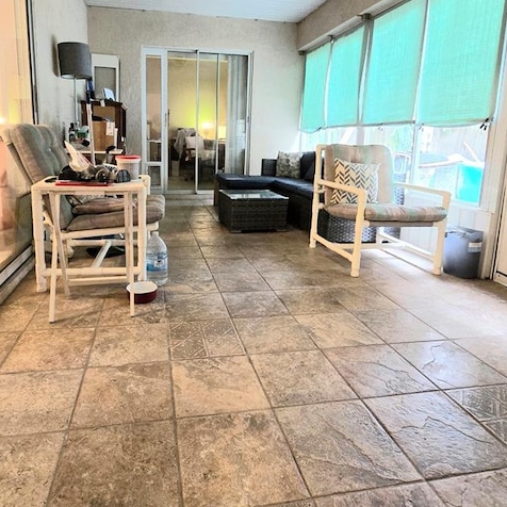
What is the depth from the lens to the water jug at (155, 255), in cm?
247.5
